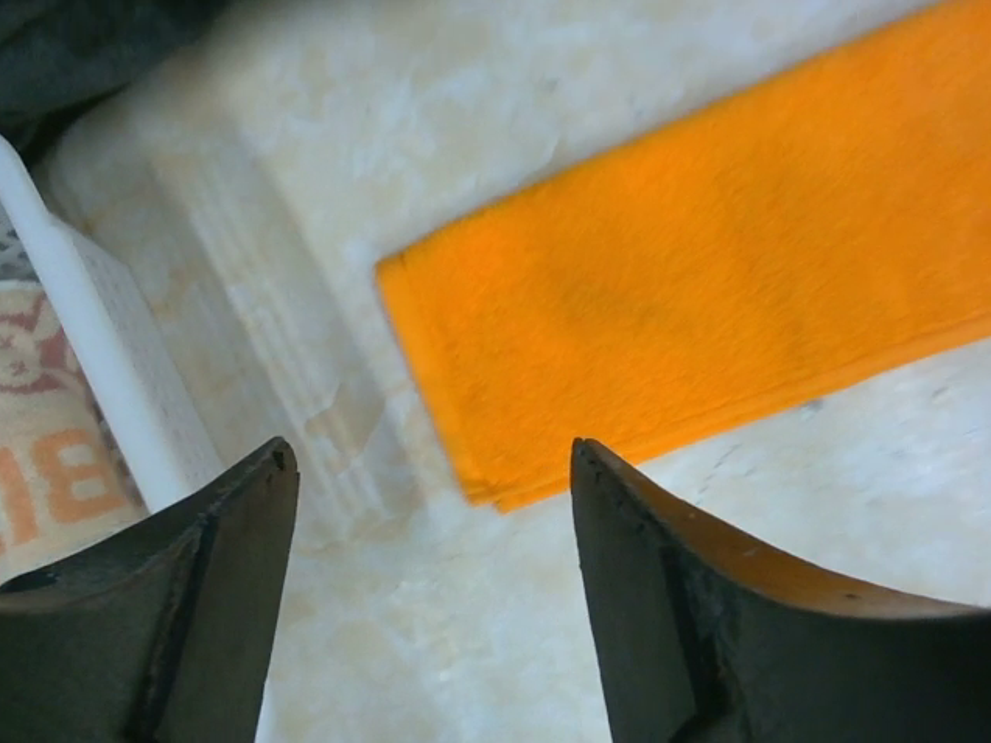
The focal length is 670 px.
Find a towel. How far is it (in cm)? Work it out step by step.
Pixel: (831, 229)
Edge pixels: (715, 104), (819, 394)
Apparent size = √((819 − 715)² + (394 − 104)²) = 308 px
Actual size ≈ 12.6 cm
Depth = focal length × actual size / apparent size = 670 × 12.6 / 308 = 27.4 cm
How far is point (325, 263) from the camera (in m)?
0.32
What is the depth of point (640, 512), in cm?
10.3
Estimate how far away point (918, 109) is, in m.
0.26
